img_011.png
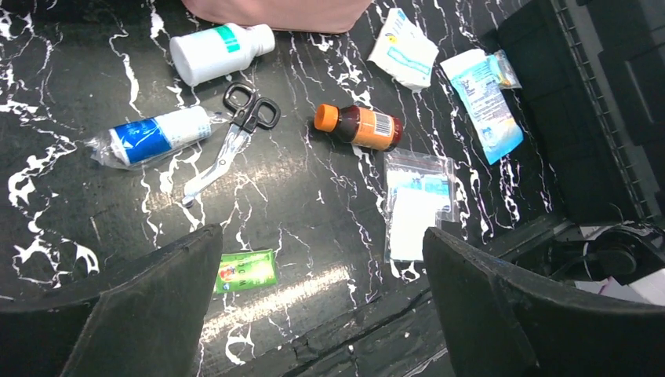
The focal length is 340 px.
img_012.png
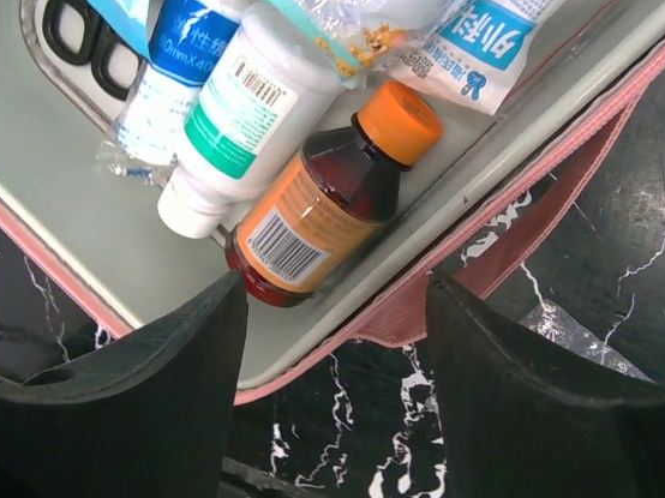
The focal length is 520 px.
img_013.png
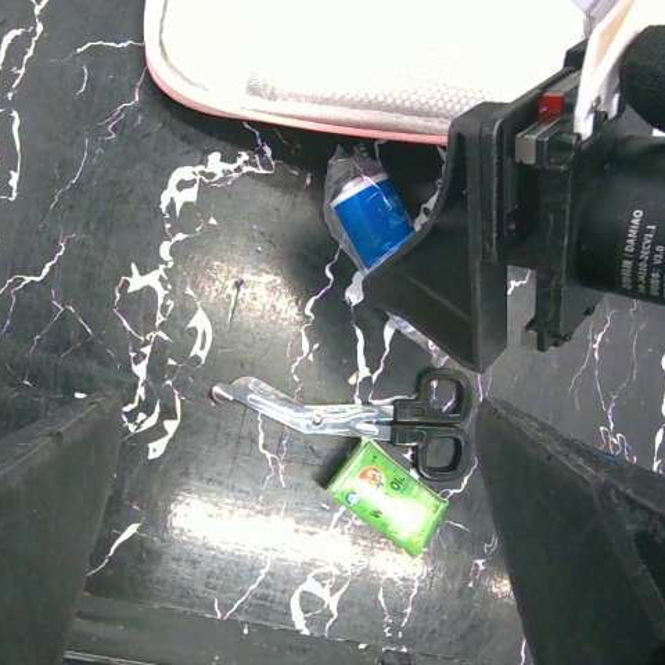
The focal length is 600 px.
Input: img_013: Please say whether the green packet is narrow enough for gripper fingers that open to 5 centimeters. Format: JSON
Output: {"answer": true}
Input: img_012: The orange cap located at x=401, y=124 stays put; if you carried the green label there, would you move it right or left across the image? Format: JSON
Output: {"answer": "right"}
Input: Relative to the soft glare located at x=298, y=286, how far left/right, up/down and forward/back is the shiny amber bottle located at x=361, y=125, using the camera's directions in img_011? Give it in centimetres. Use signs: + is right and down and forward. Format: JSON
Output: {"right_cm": 6.9, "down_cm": -17.3, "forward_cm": 2.1}
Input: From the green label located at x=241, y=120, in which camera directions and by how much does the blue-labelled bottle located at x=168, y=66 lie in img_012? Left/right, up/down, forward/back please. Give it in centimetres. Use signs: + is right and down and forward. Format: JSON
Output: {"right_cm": -3.2, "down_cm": -2.4, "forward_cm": 1.5}
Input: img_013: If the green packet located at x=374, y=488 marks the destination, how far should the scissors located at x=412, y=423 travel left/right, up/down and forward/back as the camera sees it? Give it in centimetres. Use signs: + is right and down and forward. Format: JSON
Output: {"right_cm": -2.4, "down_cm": 2.9, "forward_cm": -2.6}
